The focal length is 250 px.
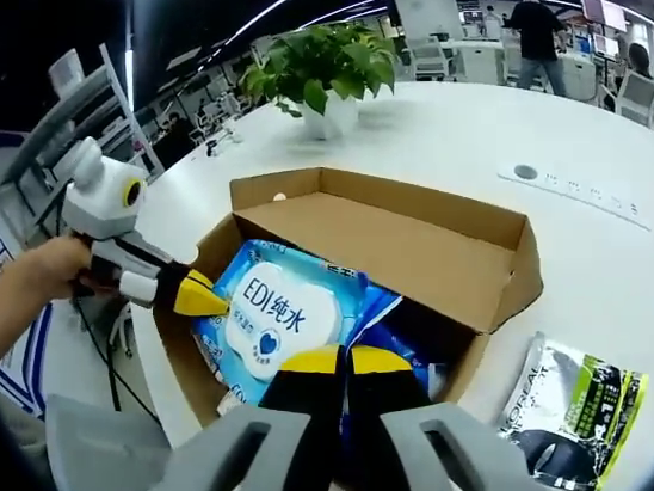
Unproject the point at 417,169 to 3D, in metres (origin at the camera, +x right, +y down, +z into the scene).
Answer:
(0.148, -0.126, 0.384)

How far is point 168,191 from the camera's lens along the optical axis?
0.879 metres

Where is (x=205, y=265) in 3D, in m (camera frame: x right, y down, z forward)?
(-0.150, 0.026, 0.286)

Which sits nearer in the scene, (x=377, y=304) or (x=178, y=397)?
(x=377, y=304)

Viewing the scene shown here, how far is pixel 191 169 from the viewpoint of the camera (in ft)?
3.183

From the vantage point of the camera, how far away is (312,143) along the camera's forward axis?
2.019 ft

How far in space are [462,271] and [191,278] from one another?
22.9 cm

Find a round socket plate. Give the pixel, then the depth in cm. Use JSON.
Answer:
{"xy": [523, 173], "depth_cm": 28.9}

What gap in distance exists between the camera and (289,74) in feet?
1.449

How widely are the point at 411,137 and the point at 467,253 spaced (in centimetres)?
35.6

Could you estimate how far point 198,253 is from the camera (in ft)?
0.909

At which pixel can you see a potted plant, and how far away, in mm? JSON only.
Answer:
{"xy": [326, 72], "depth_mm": 438}

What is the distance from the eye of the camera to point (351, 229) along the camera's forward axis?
24.6cm

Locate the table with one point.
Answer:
(606, 263)

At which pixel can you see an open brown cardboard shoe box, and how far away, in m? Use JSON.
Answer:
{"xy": [439, 233], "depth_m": 0.246}

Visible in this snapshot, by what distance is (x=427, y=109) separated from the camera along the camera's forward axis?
0.564 m

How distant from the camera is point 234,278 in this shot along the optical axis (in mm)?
215

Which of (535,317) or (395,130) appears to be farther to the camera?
(395,130)

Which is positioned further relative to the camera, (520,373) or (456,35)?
(456,35)

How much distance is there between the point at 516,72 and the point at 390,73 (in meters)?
2.537

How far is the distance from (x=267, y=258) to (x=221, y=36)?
6.735 metres
